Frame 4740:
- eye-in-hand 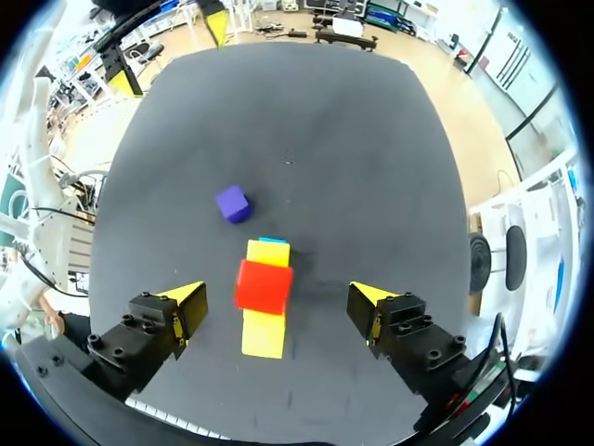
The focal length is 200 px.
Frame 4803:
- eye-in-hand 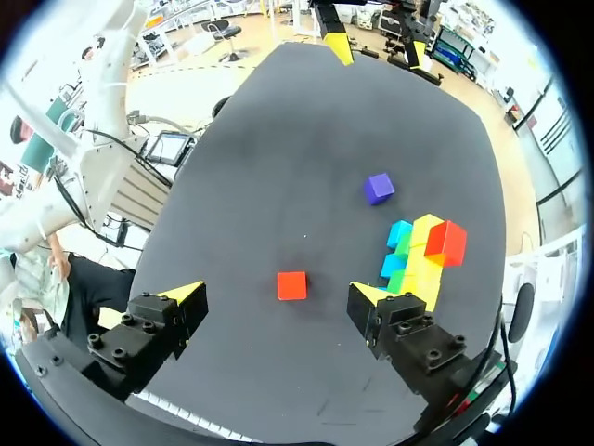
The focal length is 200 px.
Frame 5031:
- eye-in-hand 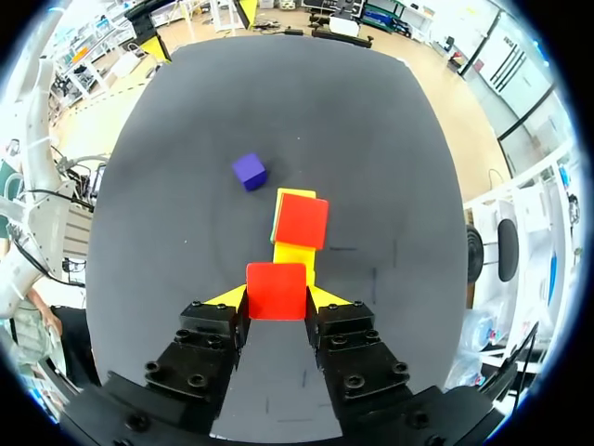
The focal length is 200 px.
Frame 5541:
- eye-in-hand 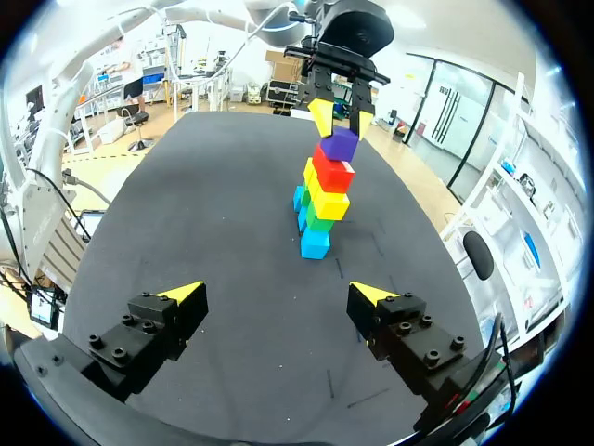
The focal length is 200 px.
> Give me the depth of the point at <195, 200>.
It's roughly 0.294 meters from the lens.
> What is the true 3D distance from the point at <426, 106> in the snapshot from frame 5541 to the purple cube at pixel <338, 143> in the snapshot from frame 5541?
About 4.666 meters.
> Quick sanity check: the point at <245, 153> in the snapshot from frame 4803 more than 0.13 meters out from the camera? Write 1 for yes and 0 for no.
1
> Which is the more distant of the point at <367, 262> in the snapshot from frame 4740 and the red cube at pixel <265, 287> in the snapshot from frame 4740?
The point at <367, 262> in the snapshot from frame 4740 lies farther out.
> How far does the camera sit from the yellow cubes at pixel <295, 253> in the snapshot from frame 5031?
About 0.141 meters.
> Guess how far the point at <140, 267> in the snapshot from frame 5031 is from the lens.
About 0.214 meters.
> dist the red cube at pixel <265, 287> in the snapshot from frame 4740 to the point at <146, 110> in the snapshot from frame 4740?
It's about 0.446 meters.
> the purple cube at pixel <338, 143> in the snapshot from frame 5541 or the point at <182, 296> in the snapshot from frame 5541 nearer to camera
The point at <182, 296> in the snapshot from frame 5541 is in front.
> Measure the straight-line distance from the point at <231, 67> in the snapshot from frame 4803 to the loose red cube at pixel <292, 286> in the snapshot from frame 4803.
My estimate is 2.238 meters.
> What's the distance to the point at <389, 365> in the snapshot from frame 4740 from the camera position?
Close to 0.183 meters.
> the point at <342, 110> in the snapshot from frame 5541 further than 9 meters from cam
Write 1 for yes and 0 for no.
0
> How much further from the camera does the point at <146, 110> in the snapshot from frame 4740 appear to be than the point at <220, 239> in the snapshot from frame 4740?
The point at <146, 110> in the snapshot from frame 4740 is 0.071 meters farther back.
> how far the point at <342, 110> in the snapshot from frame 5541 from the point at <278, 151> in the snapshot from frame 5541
My estimate is 4.023 meters.
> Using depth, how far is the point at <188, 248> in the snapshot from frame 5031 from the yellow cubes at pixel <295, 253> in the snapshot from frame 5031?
Best guess: 0.153 meters.
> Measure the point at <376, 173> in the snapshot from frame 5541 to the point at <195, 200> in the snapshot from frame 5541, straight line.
Looks like 0.435 meters.
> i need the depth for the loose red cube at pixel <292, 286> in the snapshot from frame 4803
It's 0.200 meters away.
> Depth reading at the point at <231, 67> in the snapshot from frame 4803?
Looks like 1.587 meters.
